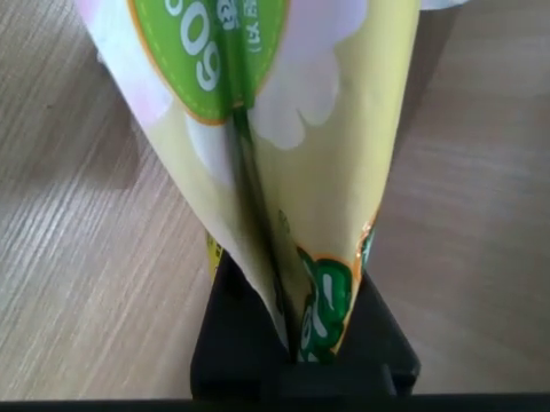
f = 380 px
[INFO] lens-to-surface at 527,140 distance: 14.3 inches
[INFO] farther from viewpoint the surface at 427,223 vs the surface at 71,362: The surface at 427,223
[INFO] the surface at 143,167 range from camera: 9.9 inches
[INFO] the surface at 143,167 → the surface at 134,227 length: 1.7 inches
